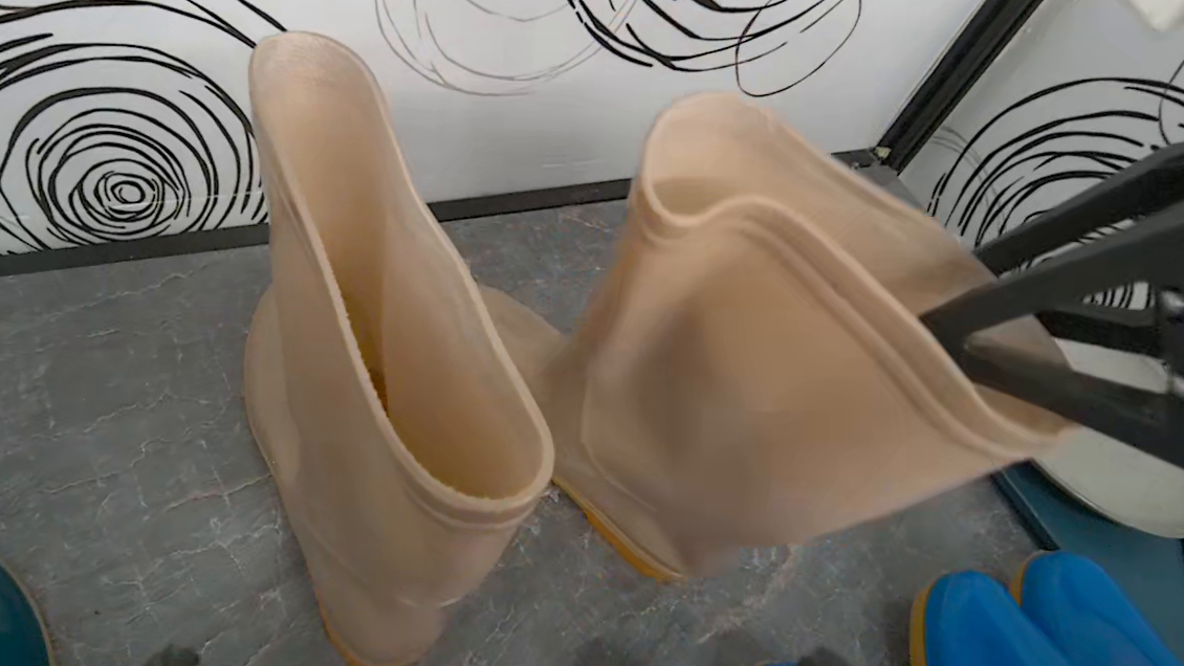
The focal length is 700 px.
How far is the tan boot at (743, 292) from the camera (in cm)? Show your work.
True size ~ 16.1 cm
Edges: (668, 109), (841, 527)
Apparent size = sqrt((841 - 668)**2 + (527 - 109)**2) = 452 px
Distance from the camera = focal length * true size / apparent size = 700 * 16.1 / 452 = 24.9 cm
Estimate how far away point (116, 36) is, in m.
0.427
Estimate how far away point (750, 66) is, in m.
0.626
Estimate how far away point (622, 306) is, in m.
0.271
